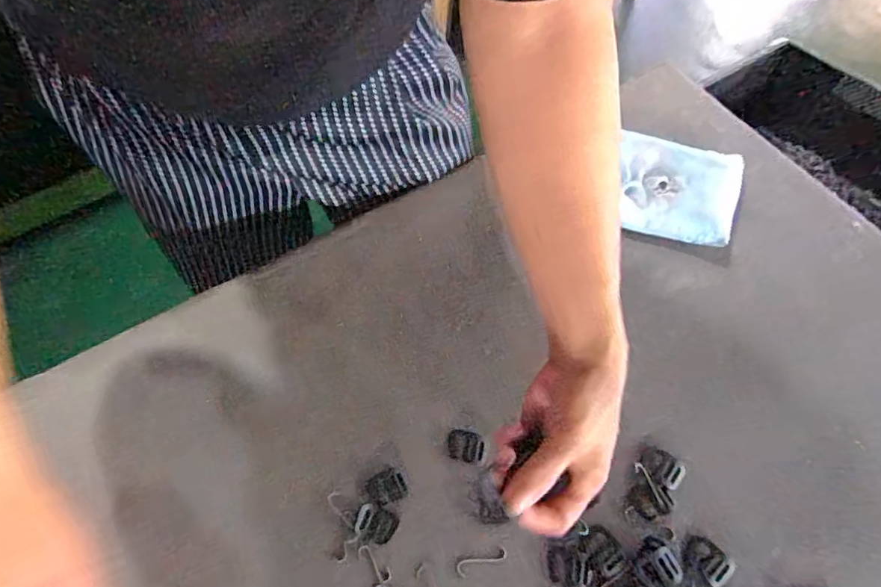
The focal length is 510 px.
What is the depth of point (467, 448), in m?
0.419
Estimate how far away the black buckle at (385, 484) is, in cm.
41.0
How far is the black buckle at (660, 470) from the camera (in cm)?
40.7
